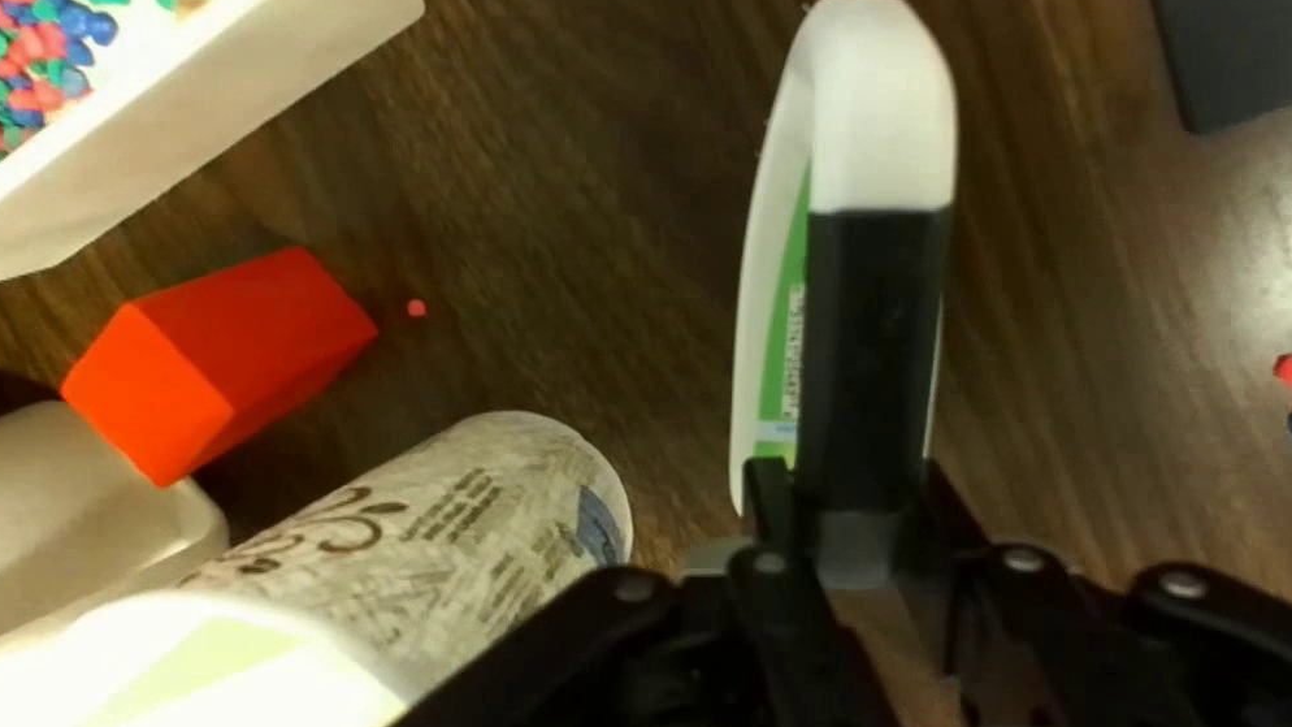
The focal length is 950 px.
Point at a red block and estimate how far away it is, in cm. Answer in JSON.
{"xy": [209, 356], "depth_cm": 19.0}
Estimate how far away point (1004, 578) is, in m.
0.12
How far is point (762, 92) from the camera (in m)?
0.21
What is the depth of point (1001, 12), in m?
0.19
